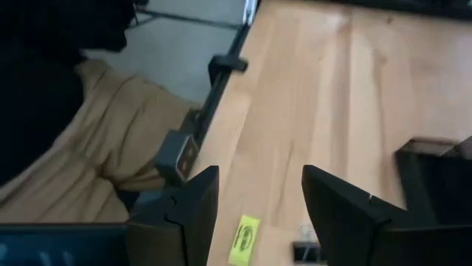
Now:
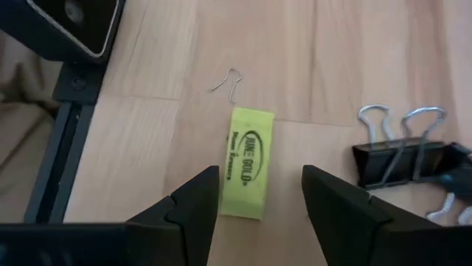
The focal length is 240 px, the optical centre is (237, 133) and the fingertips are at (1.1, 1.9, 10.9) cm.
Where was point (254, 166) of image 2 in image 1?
[246, 243]
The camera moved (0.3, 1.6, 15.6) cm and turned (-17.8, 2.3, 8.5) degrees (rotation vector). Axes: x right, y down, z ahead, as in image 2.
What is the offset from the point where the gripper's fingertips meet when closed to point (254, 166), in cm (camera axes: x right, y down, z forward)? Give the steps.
Same point in image 1: (246, 243)
Lens distortion: small
Corrected for the turn = (246, 243) rotated by (17.8, -2.3, -8.5) degrees = (246, 160)
Disparity in x = 246 - 254 = -8 px, too small to triangulate
Depth ≈ 11.2 cm
Right of the camera = (x - centre x) · depth / focal length = (254 - 237) · 11.2 / 240 = 0.8 cm
Down from the camera = (y - centre y) · depth / focal length = (166 - 133) · 11.2 / 240 = 1.5 cm
From the fingertips = (right, down, depth) - fingertips = (0.8, 1.5, 11.2) - (1.1, 1.9, 10.9) = (-0.3, -0.4, 0.3) cm
Between the fingers? yes
